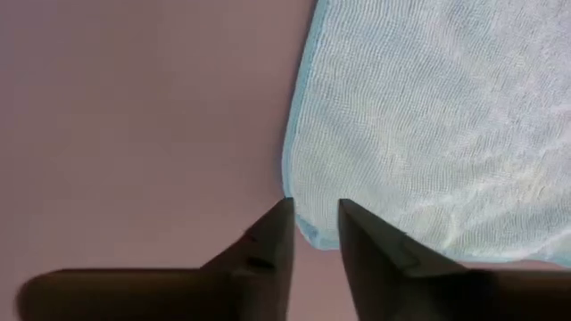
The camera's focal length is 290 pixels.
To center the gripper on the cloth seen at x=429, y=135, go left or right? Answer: Right, judging by the image.
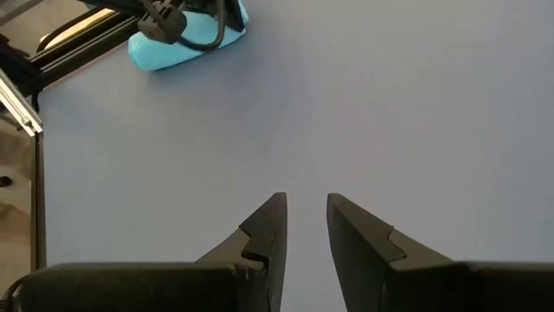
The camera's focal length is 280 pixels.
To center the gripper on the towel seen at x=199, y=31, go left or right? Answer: Left, judging by the image.
